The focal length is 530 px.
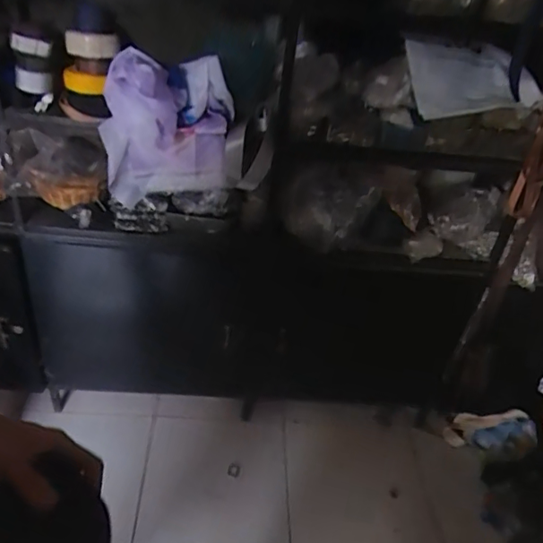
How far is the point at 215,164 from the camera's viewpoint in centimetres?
105.2

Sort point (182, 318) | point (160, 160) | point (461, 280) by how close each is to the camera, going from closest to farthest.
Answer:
point (160, 160)
point (461, 280)
point (182, 318)

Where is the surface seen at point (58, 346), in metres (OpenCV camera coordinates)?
(-0.578, 0.203, 1.439)

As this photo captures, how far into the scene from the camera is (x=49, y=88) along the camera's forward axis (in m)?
1.02

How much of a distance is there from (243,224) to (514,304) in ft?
2.34

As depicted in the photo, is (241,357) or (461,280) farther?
(241,357)

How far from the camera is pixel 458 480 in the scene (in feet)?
4.76

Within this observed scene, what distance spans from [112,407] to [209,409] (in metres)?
0.28

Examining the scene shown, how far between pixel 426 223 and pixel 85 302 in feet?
2.95

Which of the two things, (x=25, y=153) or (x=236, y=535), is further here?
(x=236, y=535)

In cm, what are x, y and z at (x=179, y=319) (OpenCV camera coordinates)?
(-25.4, 13.3, 146.7)

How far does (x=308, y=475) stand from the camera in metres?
1.51

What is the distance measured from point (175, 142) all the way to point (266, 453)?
3.102ft

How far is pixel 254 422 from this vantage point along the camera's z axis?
1.58 meters

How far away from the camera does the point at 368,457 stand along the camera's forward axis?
152.9 cm

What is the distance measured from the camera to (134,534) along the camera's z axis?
1.36 meters

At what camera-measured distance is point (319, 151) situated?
1148 mm

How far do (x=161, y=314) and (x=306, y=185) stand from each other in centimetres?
57.5

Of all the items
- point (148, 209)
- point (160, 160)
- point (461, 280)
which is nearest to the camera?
point (160, 160)

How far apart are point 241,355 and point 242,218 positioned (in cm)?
44.0

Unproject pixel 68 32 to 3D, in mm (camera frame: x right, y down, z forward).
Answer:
(-374, -440, 977)

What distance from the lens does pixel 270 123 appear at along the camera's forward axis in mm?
1095

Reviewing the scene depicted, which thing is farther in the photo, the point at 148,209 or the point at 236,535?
the point at 236,535
